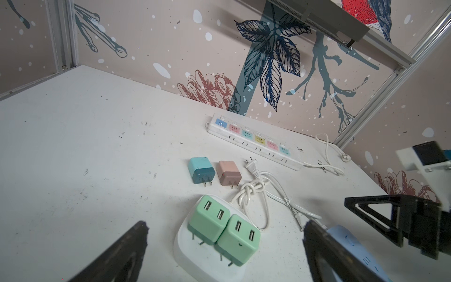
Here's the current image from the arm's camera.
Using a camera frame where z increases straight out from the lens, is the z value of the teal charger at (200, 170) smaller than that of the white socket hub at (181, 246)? no
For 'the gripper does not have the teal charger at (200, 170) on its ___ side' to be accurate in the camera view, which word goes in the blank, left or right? right
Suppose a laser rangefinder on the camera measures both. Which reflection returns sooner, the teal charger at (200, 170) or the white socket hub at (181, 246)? the white socket hub
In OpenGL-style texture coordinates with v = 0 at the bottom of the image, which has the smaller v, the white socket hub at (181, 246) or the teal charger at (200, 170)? the white socket hub
